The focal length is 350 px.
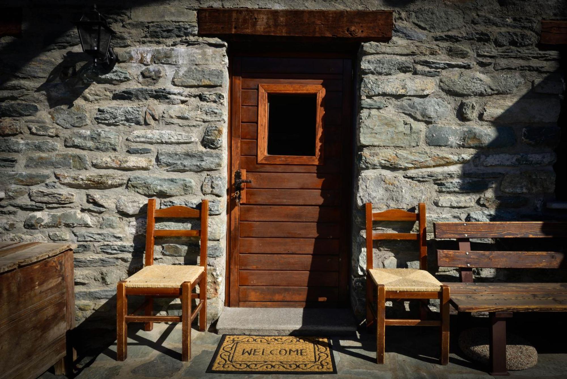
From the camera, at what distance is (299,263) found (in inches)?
114

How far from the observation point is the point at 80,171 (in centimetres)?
266

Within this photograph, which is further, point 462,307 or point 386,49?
point 386,49

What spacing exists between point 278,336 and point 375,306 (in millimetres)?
740

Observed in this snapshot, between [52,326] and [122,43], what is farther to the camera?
[122,43]

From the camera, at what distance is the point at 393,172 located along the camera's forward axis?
2652mm

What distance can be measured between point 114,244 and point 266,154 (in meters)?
1.38

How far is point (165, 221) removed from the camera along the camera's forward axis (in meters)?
2.66

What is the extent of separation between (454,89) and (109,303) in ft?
10.3

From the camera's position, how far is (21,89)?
267 cm

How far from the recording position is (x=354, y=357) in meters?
2.28

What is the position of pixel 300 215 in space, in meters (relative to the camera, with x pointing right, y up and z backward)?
(0.14, -0.21, -2.89)

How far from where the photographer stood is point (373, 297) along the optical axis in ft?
8.00

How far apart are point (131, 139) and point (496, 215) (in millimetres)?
2858

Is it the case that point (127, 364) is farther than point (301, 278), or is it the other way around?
point (301, 278)

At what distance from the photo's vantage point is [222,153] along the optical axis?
2.66 metres

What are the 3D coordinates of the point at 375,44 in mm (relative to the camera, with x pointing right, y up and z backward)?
(702, 1110, -2641)

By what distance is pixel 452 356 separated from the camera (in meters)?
2.28

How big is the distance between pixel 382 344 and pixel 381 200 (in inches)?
40.1

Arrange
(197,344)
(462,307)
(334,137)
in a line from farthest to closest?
1. (334,137)
2. (197,344)
3. (462,307)

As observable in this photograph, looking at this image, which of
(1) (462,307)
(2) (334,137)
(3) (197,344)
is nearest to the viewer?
(1) (462,307)

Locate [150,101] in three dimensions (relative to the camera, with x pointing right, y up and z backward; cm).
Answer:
(-102, 68, -265)

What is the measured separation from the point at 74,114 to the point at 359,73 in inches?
87.6
